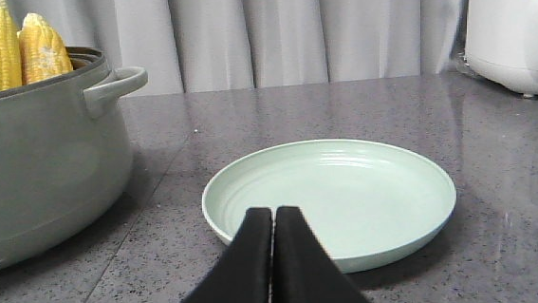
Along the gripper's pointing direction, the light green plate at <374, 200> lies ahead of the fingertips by nine inches.
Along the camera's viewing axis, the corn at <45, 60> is seventeen inches out.
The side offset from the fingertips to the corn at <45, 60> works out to eight inches left.
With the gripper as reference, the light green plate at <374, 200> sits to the right.
